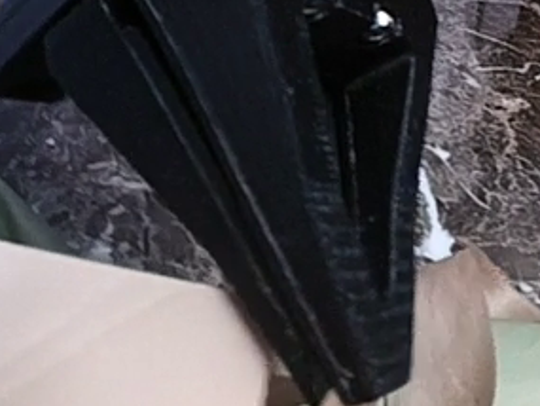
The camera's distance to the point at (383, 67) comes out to 119 mm.
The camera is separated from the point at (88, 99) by 104 mm.
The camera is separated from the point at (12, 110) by 312 mm.
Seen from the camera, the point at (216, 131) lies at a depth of 93 mm.
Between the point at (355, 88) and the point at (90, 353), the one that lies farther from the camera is the point at (355, 88).
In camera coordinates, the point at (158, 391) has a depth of 98 mm.
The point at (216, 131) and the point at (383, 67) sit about 42 mm from each other.
